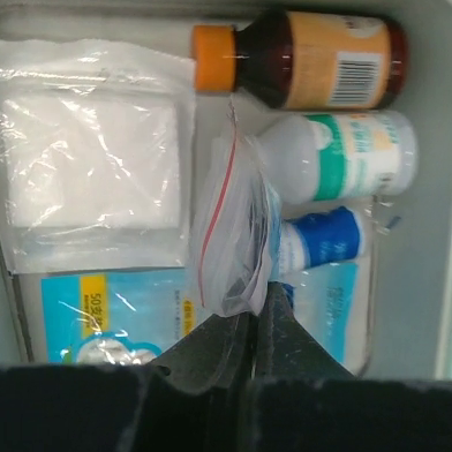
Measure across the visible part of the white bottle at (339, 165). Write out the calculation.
Actual size ≈ 4.2 cm
Edges: (334, 114), (343, 198)
Size in the image = √((343 - 334)² + (198 - 114)²) = 84 px
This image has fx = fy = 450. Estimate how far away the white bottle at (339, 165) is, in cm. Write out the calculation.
Distance = focal length · actual size / size in the image = 450 · 4.2 / 84 = 22.5 cm
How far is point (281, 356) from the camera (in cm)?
8.4
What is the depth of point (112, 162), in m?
0.199
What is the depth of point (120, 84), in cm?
19.8
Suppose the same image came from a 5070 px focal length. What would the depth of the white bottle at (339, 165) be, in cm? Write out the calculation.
Distance = focal length · actual size / size in the image = 5070 · 4.2 / 84 = 253.5 cm
